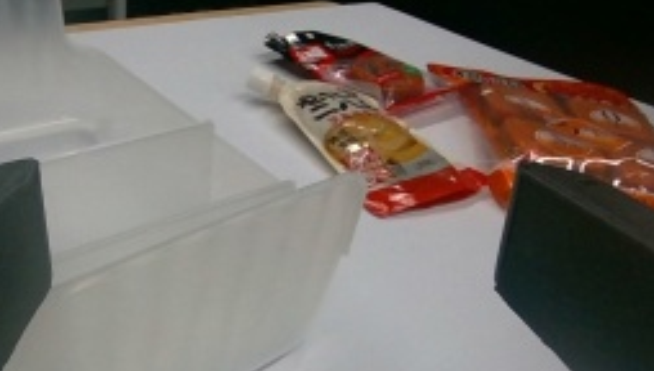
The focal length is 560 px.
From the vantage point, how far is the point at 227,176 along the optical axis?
24.9 cm

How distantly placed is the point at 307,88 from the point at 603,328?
0.36 m

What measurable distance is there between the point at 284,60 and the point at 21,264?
17.95 inches

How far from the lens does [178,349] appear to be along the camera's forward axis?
0.16 m

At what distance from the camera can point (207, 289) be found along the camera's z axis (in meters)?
0.15

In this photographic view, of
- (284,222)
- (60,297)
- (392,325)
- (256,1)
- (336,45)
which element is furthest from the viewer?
(256,1)

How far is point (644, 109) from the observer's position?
0.60 metres

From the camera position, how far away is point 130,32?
1.656 feet

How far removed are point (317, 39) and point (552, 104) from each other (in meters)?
0.20

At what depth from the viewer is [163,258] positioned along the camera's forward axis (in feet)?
0.43

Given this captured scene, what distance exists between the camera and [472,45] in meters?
0.67

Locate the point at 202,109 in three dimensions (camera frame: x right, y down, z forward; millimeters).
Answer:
(-90, -55, 396)

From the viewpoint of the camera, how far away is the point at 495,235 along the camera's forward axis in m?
0.34

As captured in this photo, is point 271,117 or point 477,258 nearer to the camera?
point 477,258

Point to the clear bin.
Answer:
[119, 246]

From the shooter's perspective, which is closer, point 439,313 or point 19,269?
point 19,269

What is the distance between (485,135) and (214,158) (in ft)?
0.87

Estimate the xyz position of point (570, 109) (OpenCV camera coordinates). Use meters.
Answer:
(0.190, -0.060, 0.481)
